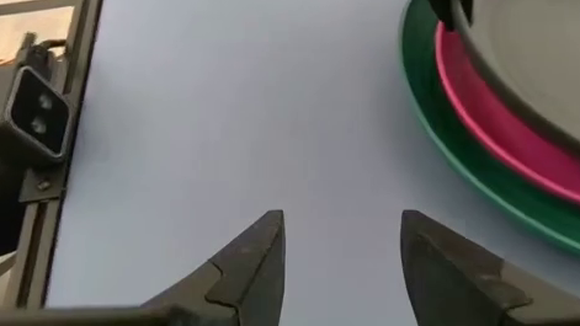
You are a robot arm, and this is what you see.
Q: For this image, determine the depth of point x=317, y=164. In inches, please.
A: 9.9 inches
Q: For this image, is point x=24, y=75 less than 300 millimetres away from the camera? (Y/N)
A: Y
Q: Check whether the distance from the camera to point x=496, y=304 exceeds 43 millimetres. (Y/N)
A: Y
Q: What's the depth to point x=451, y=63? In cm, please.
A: 22.5 centimetres
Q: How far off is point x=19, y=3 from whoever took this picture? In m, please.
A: 1.512 metres
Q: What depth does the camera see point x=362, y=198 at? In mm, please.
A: 238 millimetres
